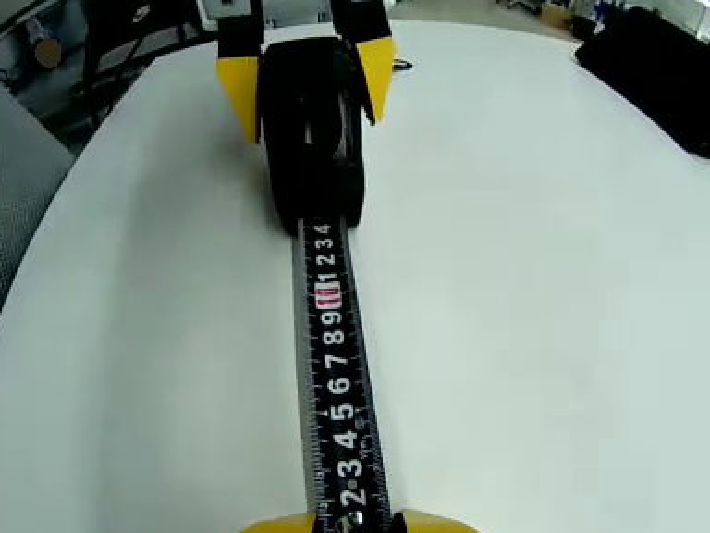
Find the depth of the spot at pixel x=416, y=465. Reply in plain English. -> The depth is 0.125 m.
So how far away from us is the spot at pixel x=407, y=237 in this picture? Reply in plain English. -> Maybe 0.196 m.
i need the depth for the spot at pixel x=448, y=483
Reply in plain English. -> I'd estimate 0.120 m.
